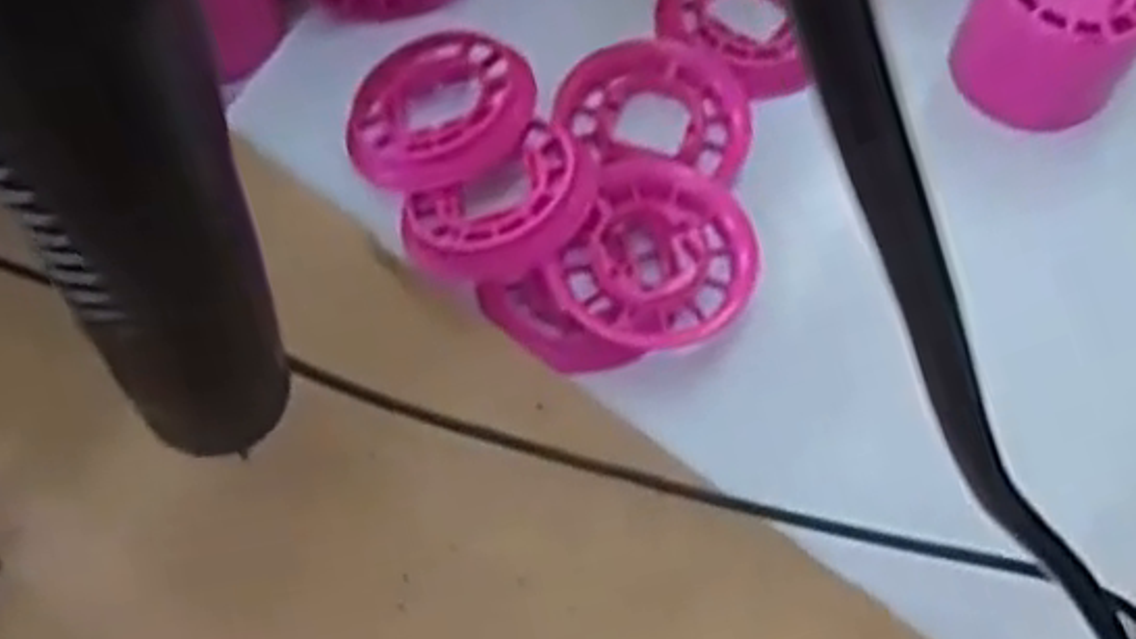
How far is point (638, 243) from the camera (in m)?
0.330
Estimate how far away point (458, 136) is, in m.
0.349
